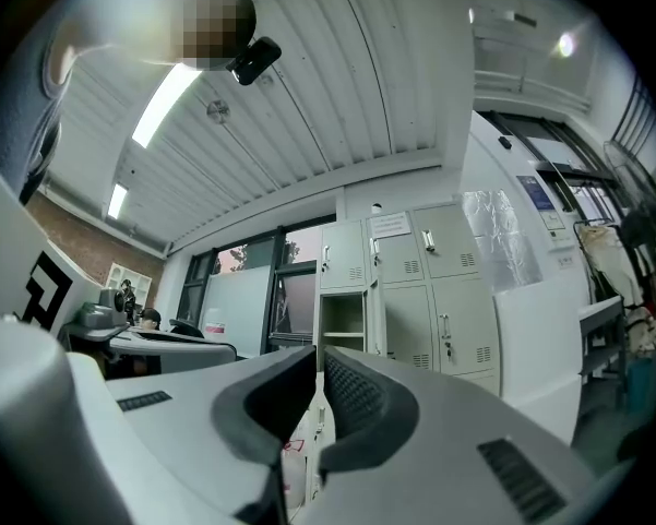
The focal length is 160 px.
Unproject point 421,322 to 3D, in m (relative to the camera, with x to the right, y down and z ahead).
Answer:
(0.426, 0.269, 0.669)

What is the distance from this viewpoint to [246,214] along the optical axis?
7.261 feet

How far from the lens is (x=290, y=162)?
5.561 feet

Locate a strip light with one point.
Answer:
(171, 93)

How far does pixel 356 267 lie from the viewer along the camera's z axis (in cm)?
89.4

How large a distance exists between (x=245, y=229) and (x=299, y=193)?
110.0 cm

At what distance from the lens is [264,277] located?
6.995 feet

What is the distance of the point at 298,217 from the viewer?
2.159 meters

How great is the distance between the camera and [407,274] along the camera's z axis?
0.778m

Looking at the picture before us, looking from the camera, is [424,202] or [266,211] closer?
[424,202]

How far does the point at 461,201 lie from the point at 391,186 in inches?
35.07

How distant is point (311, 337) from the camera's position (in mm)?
1537

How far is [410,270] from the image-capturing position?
2.560 feet

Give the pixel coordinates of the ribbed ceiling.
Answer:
[335, 104]

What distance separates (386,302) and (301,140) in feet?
5.551

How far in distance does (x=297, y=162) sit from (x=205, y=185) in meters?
1.337

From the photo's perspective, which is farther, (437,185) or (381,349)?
(437,185)

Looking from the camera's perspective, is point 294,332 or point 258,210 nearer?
point 294,332

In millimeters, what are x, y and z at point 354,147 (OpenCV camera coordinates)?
(285, -1215, 1551)
